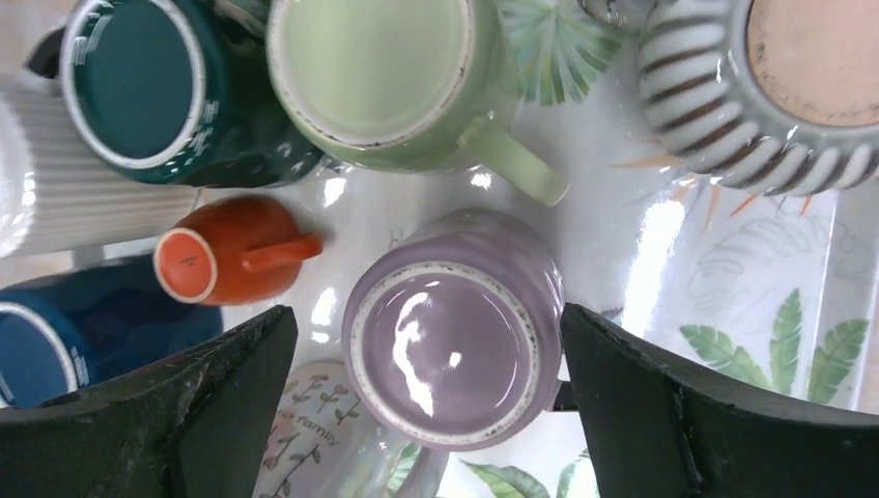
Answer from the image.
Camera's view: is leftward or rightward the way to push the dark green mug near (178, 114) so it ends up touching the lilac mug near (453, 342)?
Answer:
rightward
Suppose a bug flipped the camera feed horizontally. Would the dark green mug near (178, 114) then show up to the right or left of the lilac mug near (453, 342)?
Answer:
right
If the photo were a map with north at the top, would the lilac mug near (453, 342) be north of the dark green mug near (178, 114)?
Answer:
no
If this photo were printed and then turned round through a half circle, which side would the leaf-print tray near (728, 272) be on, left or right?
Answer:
left
